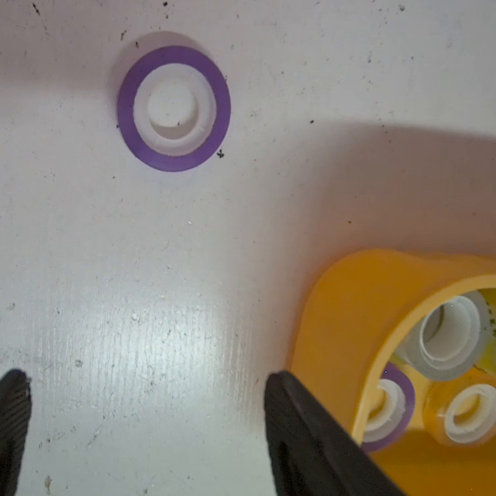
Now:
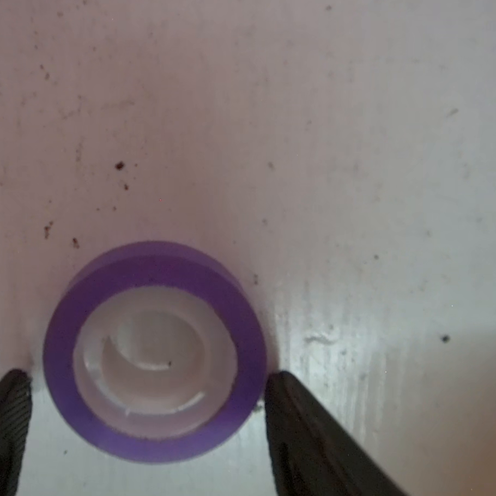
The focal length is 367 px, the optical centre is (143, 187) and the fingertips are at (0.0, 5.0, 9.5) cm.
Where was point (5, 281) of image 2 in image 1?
[95, 62]
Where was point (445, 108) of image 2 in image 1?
[314, 0]
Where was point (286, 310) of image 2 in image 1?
[239, 97]
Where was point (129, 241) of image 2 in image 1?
[165, 45]
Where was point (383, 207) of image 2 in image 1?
[286, 47]
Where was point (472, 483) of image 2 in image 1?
[322, 209]
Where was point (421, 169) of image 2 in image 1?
[303, 29]
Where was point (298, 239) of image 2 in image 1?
[247, 58]
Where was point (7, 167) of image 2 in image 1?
out of view
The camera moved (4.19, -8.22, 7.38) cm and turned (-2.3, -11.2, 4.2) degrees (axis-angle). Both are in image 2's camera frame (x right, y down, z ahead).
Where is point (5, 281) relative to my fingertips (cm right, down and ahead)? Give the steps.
In image 1: (95, 62)
Lens distortion: small, but non-square pixels can throw off triangulation
Depth by eye ≈ 9.4 cm
Right of the camera = (x - centre x) · depth / focal length = (5 - 143) · 9.4 / 367 = -3.5 cm
Down from the camera = (y - centre y) · depth / focal length = (281 - 187) · 9.4 / 367 = 2.4 cm
From the fingertips = (right, down, depth) - fingertips = (-3.5, 2.4, 9.4) - (0.0, 5.0, 9.5) = (-3.5, -2.6, -0.1) cm
Is that point where the fingertips would close? no
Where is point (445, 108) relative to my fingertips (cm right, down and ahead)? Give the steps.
In image 1: (314, 0)
Lens distortion: small, but non-square pixels can throw off triangulation
Depth by eye ≈ 8.1 cm
Right of the camera = (x - centre x) · depth / focal length = (445 - 143) · 8.1 / 367 = 6.7 cm
Down from the camera = (y - centre y) · depth / focal length = (108 - 187) · 8.1 / 367 = -1.7 cm
From the fingertips = (right, down, depth) - fingertips = (6.7, -1.7, 8.1) - (0.0, 5.0, 9.5) = (6.7, -6.7, -1.4) cm
Is that point where the fingertips would close? no
